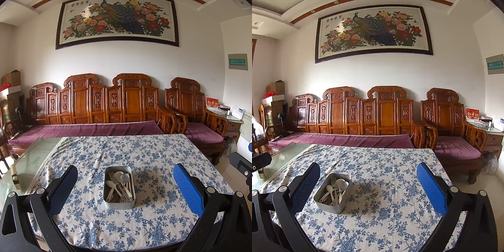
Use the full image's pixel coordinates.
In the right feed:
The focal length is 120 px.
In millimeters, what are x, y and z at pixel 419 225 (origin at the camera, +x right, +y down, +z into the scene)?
(161, 359, 303)

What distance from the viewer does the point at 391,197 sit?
462 mm

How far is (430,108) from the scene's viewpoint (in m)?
1.497

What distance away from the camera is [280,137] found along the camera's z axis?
1421 millimetres

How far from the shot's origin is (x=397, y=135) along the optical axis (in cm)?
150.5

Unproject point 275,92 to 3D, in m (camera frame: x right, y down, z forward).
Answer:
(-1.850, -0.643, 1.515)

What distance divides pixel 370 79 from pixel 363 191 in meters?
1.445

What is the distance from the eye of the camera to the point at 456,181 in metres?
0.963

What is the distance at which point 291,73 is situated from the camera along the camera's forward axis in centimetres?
165.3

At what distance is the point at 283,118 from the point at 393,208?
2043 millimetres

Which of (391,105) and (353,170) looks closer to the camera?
(353,170)

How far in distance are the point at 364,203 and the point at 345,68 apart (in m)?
1.690

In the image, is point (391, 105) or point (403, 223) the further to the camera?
point (391, 105)

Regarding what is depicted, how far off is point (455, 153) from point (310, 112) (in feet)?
6.743

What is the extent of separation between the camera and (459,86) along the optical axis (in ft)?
4.631

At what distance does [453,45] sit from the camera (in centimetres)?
126.2

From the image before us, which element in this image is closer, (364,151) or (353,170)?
(353,170)

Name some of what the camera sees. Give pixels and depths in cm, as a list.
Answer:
- utensils (336, 189): 48.1 cm
